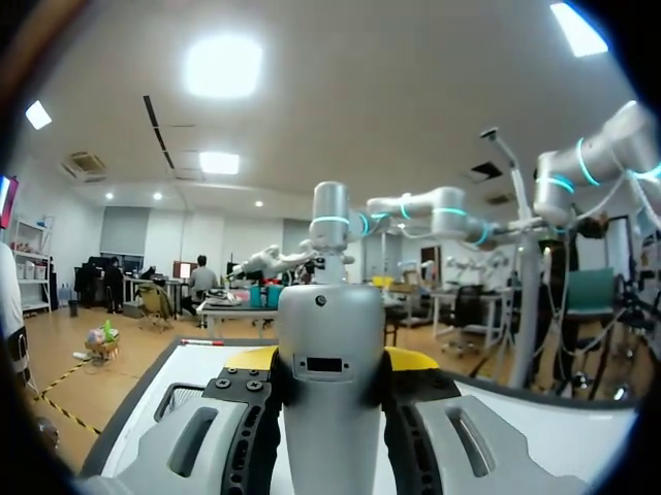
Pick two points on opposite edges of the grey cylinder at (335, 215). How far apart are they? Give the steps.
Physical span ~ 9.5 cm
Endpoints: (313, 214), (348, 216)
Span in the image = sqrt((348 - 313)**2 + (216 - 214)**2) = 35 px
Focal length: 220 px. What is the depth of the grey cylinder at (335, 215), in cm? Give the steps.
Distance = focal length * physical span / span in the image = 220 * 9.5 / 35 = 59.7 cm
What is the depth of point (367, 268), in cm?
513.8
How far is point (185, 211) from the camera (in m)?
4.10
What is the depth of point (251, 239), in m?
4.78
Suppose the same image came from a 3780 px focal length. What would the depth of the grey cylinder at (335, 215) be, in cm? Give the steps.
Distance = focal length * physical span / span in the image = 3780 * 9.5 / 35 = 1026.0 cm
